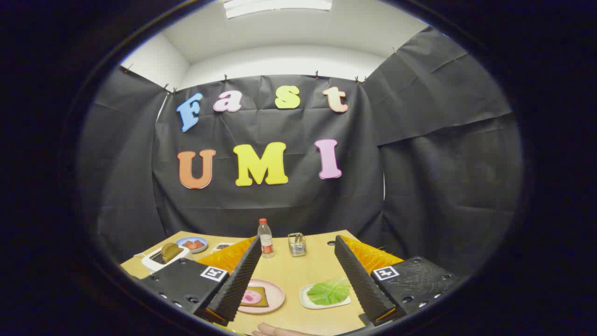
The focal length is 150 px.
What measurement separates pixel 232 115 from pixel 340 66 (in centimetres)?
113.0

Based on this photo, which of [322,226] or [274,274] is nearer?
[274,274]

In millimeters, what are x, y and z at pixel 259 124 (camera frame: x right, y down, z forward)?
(-306, -371, 978)

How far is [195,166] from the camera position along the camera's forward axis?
0.877 meters

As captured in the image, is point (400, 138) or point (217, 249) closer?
point (217, 249)

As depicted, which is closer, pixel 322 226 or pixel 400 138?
pixel 400 138

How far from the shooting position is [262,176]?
37.85 inches

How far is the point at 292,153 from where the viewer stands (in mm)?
1001

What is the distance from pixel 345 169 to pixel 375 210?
42.0cm

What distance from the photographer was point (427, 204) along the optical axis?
608 mm

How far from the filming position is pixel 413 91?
1.977 ft

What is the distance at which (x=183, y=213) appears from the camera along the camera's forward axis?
0.802 metres

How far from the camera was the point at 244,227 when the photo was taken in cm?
89.3

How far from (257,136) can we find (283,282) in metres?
0.961

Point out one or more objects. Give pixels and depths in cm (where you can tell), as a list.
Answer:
- red cap [263,221]: 59.1 cm
- small white tray [308,302]
- pink plate [275,299]
- green leafy greens [329,291]
- small metal rack [297,244]: 61.7 cm
- white toaster [161,259]

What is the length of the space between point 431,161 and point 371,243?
82.2cm

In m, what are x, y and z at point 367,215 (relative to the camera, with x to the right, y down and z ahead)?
(0.469, 0.370, 0.979)

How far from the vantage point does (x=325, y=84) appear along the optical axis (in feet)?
3.463
